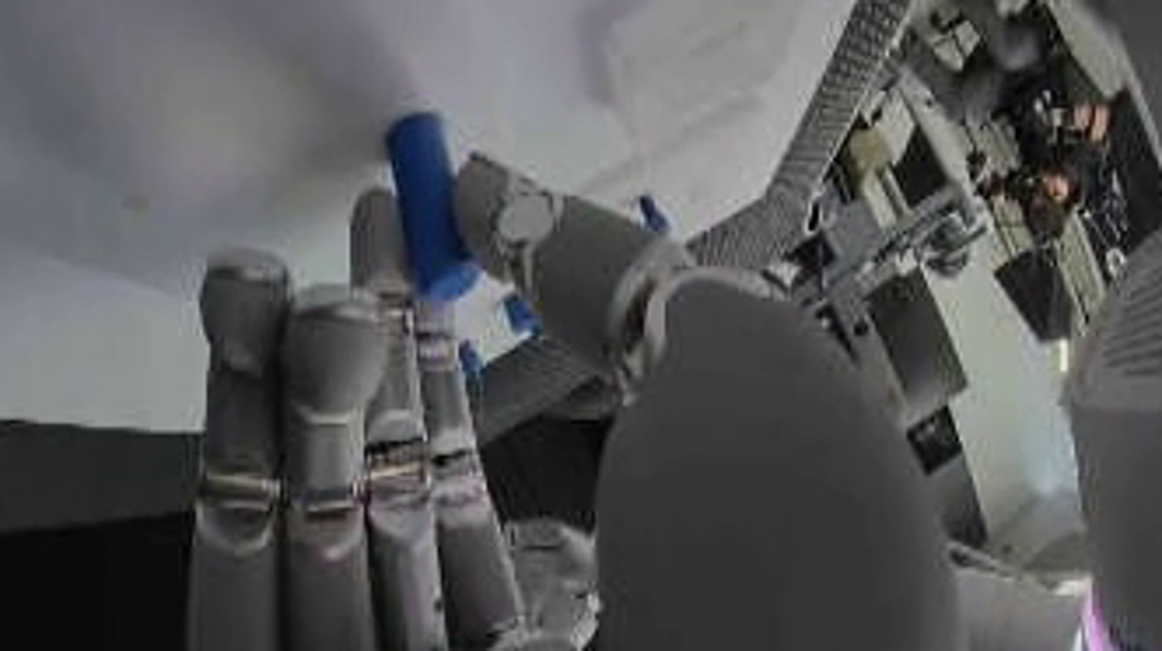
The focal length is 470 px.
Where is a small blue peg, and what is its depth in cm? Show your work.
Location: (421, 194)
Edges: (408, 118), (451, 299)
Apparent size = √((451 − 408)² + (299 − 118)²) = 186 px
True size ≈ 4.1 cm
Depth = focal length × true size / apparent size = 470 × 4.1 / 186 = 10.4 cm
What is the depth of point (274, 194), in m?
0.120
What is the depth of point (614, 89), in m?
0.148
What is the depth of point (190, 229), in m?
0.111
